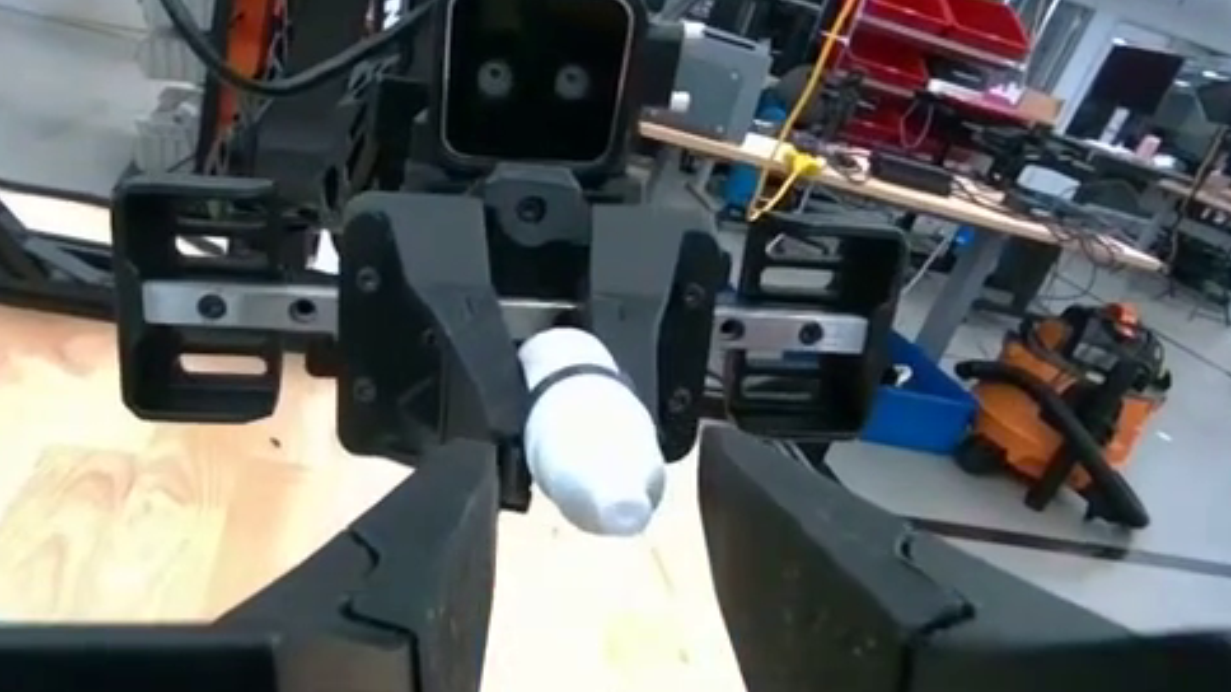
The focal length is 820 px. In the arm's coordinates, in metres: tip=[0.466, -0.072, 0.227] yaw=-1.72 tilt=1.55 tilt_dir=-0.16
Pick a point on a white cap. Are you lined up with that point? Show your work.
White cap: pixel (591, 459)
Going straight down, the gripper lands: below the picture
Error right in the picture ≈ 0.000 m
Error up in the picture ≈ 0.006 m
Picture right, in the arm's axes = (cos(yaw), sin(yaw)) = (cos(-1.72), sin(-1.72)) = (-0.149, -0.989)
Picture up, in the arm's axes = (-sin(yaw), cos(yaw)) = (0.989, -0.149)
Move = error right * picture right + error up * picture up = 0.000 * (-0.149, -0.989) + 0.006 * (0.989, -0.149) = (0.006, -0.001) m
Target = tip + move = (0.466, -0.072) + (0.006, -0.001) = (0.472, -0.073) m
Distance to move = sqrt(0.006^2 + (-0.001)^2) = 0.006 m
Lined up (within 0.02 m)? 0.006 < 0.02, so yes
